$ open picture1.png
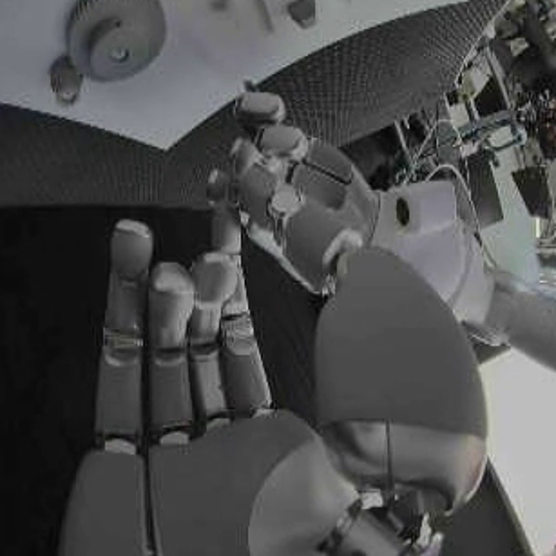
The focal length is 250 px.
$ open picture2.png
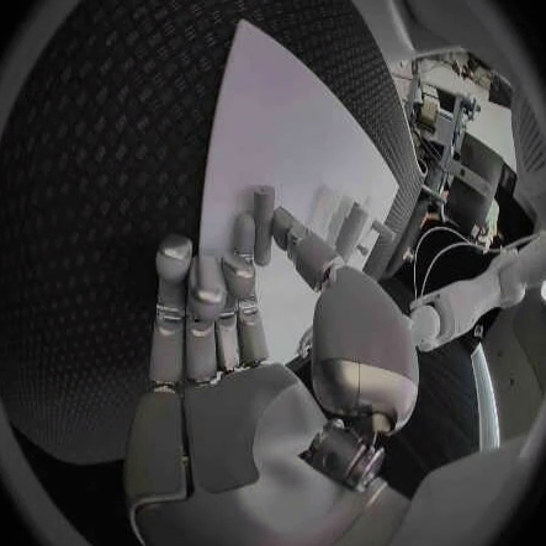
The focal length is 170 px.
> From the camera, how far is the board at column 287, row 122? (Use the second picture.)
~0.101 m
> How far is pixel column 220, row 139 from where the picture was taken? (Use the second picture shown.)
~0.084 m
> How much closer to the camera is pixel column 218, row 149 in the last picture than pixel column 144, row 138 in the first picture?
0.132 m
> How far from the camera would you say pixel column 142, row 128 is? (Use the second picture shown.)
~0.057 m
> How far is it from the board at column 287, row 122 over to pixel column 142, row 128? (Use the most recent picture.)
~0.095 m
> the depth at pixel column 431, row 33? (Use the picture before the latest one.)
~0.212 m
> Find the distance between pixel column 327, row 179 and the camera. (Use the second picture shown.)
~0.153 m
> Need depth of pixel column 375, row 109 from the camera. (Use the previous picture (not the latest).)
~0.423 m
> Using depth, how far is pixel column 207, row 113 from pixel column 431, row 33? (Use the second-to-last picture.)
~0.295 m
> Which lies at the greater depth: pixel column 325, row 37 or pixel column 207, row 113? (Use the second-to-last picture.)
pixel column 207, row 113
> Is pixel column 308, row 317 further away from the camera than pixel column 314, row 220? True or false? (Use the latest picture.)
true
